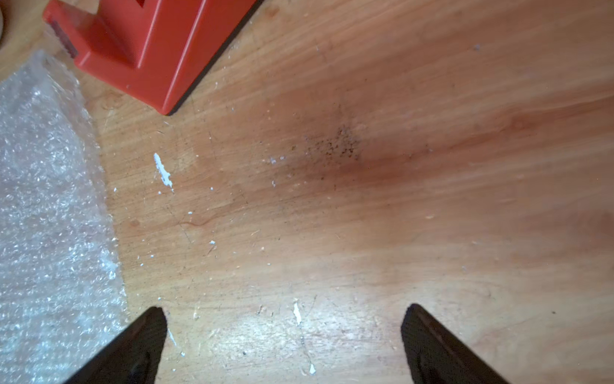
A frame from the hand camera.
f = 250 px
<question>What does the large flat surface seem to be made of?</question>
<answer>Wood.</answer>
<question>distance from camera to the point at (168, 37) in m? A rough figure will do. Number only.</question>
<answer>0.14</answer>
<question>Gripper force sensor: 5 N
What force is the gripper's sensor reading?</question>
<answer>5 N.</answer>
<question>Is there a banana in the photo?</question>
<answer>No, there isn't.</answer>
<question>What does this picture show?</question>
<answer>A worn wooden surface with bubble wrap on the left, part of a red object at the top left, and two dark gripper fingers at the bottom edge.</answer>
